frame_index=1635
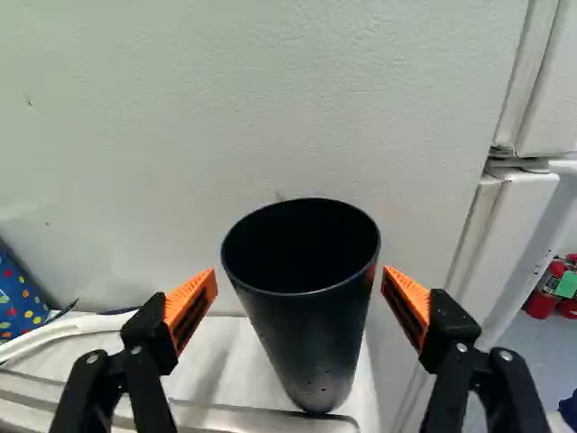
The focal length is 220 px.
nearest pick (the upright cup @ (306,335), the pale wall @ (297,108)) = the upright cup
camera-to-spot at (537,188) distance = 15.6 centimetres
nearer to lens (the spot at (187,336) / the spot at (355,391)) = the spot at (187,336)
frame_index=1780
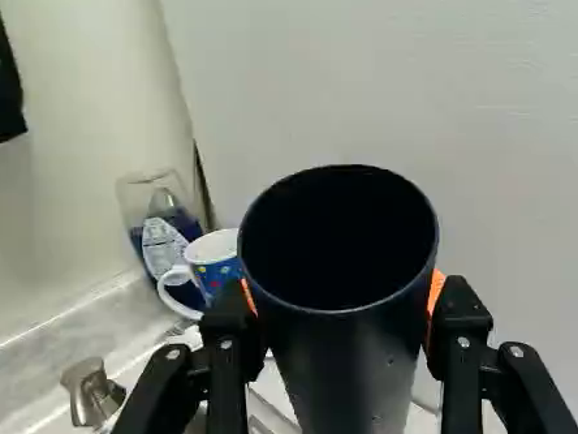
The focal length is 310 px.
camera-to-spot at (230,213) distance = 48.0 centimetres
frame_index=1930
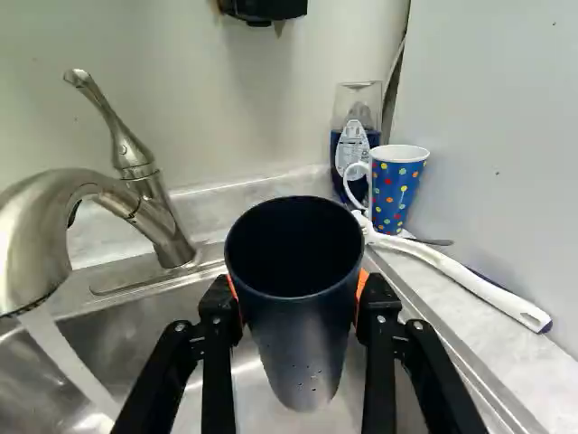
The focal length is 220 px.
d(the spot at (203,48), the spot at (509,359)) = 54.3 centimetres
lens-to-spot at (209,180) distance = 41.8 centimetres
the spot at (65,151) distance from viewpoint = 32.2 centimetres
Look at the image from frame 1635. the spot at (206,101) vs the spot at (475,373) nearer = the spot at (475,373)
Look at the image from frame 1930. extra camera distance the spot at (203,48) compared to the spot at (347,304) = 20.5 centimetres
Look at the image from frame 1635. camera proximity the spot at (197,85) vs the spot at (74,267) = the spot at (197,85)
